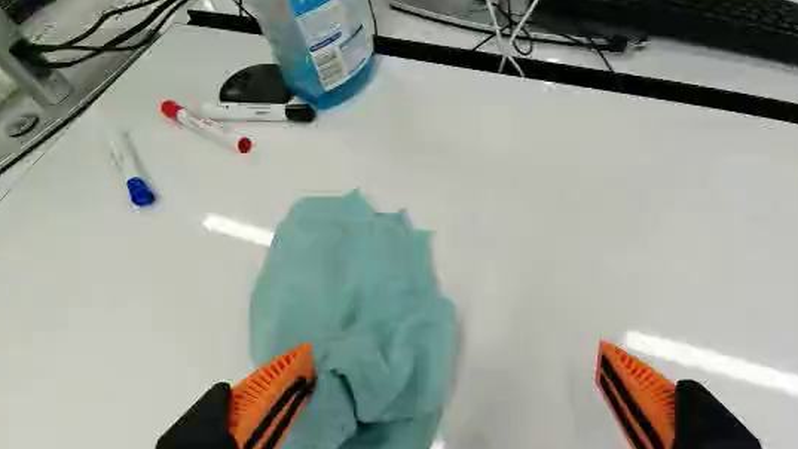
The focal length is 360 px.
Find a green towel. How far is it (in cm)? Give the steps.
Pixel: (345, 283)
Opposite edges: (253, 356), (454, 327)
Span in pixels = √((454 - 253)² + (356 - 327)²) = 203 px
Actual span ≈ 14.1 cm
Distance from the camera = focal length × actual span / span in pixels = 360 × 14.1 / 203 = 25.0 cm
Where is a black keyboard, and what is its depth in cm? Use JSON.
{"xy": [656, 3], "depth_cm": 41.3}
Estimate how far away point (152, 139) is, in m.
0.375
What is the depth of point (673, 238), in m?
0.314
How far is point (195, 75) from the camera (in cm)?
42.1
